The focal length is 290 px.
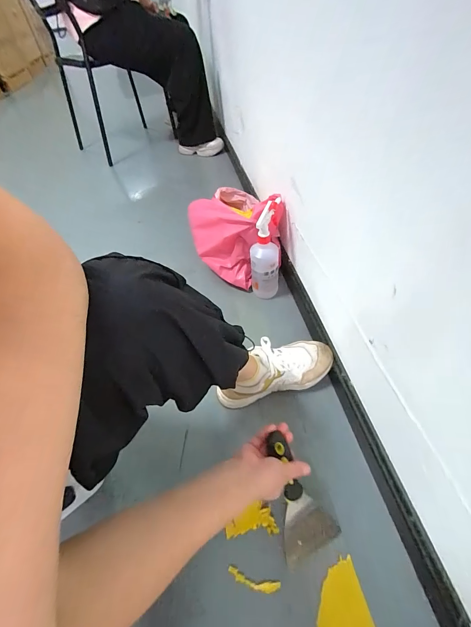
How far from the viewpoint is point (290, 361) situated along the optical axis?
0.599 m

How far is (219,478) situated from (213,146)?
5.226 feet

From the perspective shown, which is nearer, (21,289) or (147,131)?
(21,289)

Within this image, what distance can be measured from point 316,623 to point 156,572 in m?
0.319

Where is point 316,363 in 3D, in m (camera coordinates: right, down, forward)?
(0.167, 0.098, 0.605)

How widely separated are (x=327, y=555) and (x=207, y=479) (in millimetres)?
276

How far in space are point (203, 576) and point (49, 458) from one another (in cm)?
45.3

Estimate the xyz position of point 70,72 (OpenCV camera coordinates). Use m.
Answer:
(-0.851, -1.249, 1.378)

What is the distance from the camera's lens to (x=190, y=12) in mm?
1473

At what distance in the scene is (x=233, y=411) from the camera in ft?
2.086

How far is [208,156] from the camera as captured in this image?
1.550m

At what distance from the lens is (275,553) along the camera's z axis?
49.4cm

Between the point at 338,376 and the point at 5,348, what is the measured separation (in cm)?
55.6

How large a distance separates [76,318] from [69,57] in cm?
193.2

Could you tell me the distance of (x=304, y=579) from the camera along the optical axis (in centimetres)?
46.8

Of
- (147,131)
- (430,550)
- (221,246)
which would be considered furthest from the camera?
(147,131)

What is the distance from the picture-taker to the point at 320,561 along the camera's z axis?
47.8cm

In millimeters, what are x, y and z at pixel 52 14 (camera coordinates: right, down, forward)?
(-854, -1408, 1226)

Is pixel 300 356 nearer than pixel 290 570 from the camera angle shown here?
No

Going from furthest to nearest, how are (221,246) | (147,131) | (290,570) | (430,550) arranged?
(147,131) → (221,246) → (290,570) → (430,550)

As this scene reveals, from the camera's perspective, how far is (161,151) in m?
1.734

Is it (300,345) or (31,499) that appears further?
(300,345)

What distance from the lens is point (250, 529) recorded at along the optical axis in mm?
512
